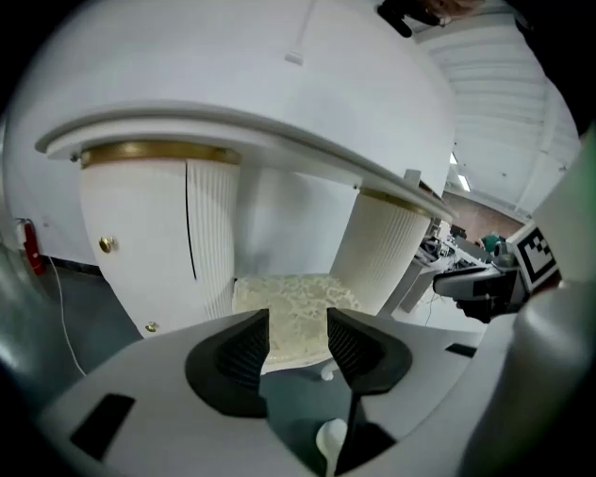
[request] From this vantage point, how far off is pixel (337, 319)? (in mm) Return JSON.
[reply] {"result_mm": 84}
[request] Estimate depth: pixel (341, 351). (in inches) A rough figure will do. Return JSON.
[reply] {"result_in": 3}
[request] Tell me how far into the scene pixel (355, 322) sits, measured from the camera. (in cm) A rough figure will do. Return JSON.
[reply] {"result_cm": 7}
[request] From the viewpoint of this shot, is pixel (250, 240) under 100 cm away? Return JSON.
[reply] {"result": true}
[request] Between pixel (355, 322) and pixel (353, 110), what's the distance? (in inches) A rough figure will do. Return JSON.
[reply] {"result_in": 39}
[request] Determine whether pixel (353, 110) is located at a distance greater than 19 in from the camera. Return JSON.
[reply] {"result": true}
